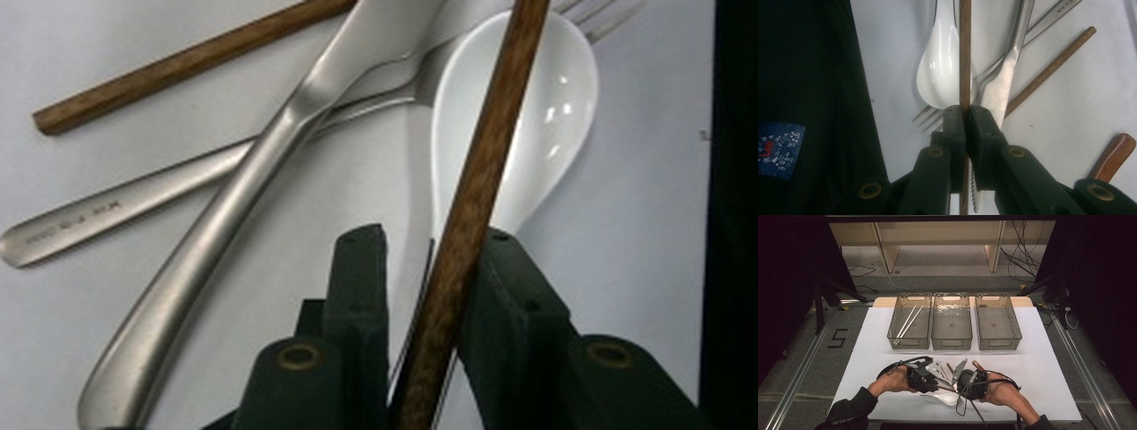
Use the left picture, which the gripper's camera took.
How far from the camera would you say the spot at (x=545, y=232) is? 16.0 centimetres
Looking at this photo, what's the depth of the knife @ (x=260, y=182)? 15.5 centimetres
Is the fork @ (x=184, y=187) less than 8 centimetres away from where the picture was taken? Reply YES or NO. NO
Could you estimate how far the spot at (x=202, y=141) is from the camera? 16.5 centimetres
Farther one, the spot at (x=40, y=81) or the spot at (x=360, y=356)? the spot at (x=40, y=81)
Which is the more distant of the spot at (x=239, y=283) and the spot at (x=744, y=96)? the spot at (x=744, y=96)
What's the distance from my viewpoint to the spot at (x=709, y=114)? 16.6 centimetres
